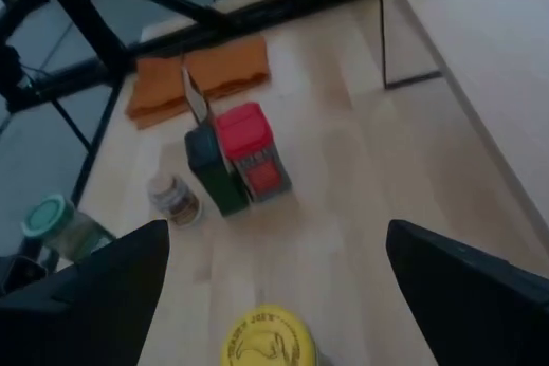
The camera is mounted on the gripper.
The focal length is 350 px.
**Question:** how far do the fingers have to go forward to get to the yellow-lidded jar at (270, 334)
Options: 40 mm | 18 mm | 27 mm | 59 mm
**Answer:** 40 mm

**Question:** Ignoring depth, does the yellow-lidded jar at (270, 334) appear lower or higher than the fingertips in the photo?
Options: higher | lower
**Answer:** lower

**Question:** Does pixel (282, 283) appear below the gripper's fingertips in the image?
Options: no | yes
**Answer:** yes

